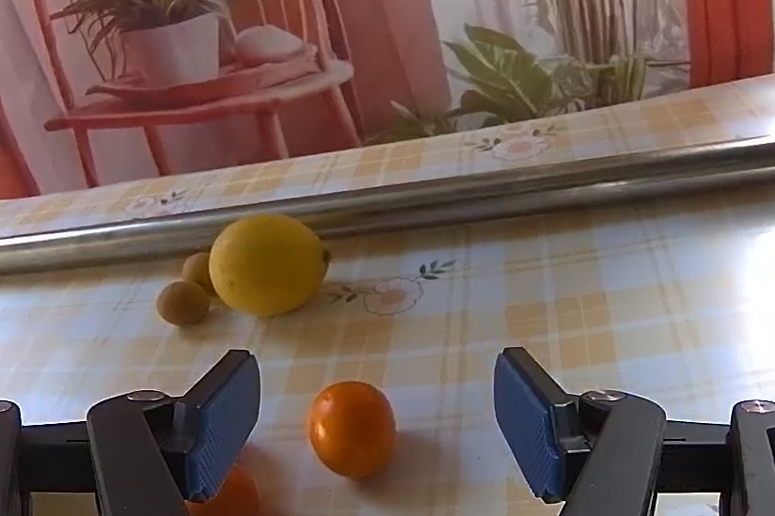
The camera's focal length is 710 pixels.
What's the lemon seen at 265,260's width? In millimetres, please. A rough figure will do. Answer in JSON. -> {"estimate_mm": 60}
